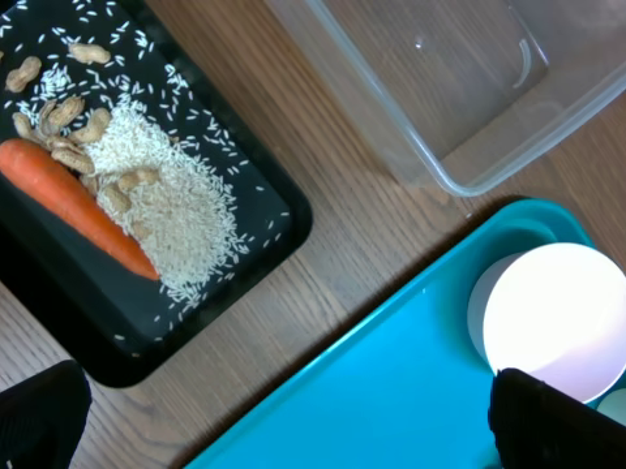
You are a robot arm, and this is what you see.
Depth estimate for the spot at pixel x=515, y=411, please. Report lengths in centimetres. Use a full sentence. The spot at pixel x=515, y=411 sits 8.8 centimetres from the camera.
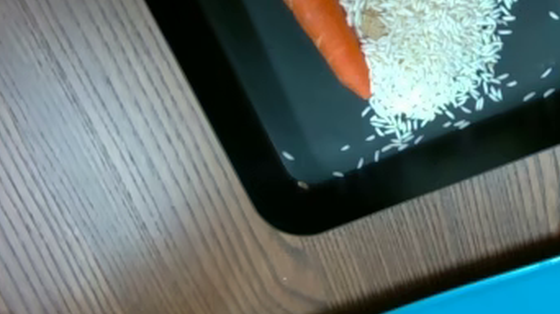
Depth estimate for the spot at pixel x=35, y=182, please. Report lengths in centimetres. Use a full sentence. The spot at pixel x=35, y=182 sits 32.4 centimetres from the camera.
